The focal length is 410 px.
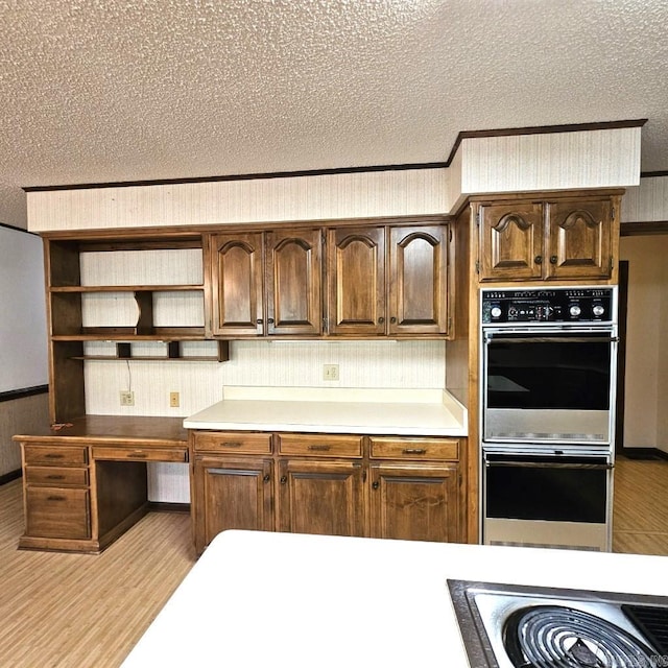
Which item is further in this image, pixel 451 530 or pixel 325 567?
pixel 451 530

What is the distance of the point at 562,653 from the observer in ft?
2.19

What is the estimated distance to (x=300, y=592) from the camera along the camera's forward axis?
84 cm

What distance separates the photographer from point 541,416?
6.84ft

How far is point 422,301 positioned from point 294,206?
0.98m

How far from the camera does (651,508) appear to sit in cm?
317

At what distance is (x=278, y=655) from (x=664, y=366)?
16.3 feet

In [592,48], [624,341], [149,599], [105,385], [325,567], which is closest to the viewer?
[325,567]

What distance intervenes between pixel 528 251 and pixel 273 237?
4.88 ft

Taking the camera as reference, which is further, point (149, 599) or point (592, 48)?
point (149, 599)

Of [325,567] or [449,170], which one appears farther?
[449,170]

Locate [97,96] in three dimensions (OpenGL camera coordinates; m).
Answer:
(-0.98, 0.98, -1.69)

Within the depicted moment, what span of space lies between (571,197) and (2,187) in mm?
3517

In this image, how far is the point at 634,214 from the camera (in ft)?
8.62

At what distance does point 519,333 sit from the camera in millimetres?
2070

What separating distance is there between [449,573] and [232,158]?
224cm

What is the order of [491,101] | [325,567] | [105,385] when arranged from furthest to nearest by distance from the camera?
[105,385] > [491,101] > [325,567]

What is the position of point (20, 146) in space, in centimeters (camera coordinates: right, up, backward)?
(-165, 98, -214)

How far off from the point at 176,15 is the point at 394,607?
5.49 ft

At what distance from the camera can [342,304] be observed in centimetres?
259

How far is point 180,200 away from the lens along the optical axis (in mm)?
2637

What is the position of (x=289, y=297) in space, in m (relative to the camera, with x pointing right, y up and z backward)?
(-0.29, 0.23, -2.64)

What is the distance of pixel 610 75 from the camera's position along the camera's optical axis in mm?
1572
